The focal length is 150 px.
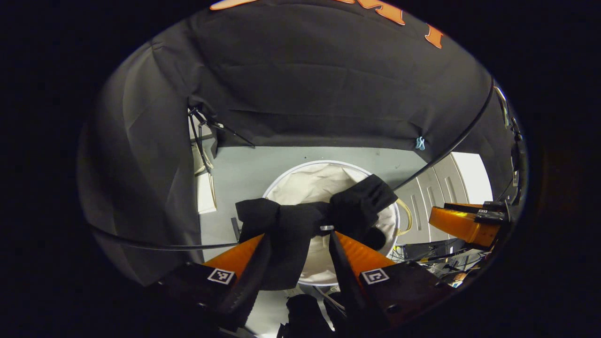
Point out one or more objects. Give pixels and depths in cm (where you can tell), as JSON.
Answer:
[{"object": "round white laundry hamper", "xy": [319, 183], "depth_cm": 51.2}, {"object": "black garment", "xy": [291, 225], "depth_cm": 28.6}, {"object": "thick black cable", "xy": [464, 135]}]

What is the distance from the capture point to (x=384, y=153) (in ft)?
3.66

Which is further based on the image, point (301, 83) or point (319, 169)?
point (301, 83)

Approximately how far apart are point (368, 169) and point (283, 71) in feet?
2.97

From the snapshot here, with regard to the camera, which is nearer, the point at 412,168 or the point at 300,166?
the point at 300,166

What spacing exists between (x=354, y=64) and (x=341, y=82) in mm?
135

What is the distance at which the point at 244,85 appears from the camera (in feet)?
1.87

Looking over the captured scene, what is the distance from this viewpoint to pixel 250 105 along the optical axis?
0.69 m

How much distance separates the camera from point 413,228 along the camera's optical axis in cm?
56.4

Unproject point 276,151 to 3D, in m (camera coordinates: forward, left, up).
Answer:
(1.019, 0.170, 0.156)

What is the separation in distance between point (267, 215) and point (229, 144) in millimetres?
893

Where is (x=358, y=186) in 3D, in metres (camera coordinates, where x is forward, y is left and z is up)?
(0.390, -0.159, -0.045)

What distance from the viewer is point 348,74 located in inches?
20.83

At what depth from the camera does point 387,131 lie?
931 mm

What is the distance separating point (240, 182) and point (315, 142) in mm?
586

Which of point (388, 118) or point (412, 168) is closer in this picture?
point (388, 118)

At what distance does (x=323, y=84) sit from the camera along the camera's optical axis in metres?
0.59

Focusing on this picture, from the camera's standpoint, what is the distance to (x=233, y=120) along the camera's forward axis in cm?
79.0
